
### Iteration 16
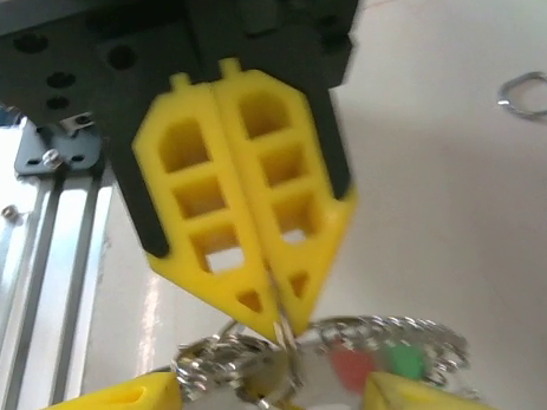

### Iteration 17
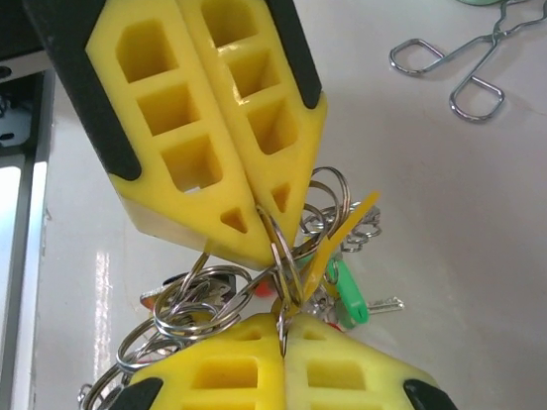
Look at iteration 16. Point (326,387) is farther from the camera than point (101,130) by 2.5 centimeters.
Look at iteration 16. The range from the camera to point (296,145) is 10.6 centimeters.
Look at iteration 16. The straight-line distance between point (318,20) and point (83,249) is 24.8 centimeters.
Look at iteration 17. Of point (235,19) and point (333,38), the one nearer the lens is point (235,19).
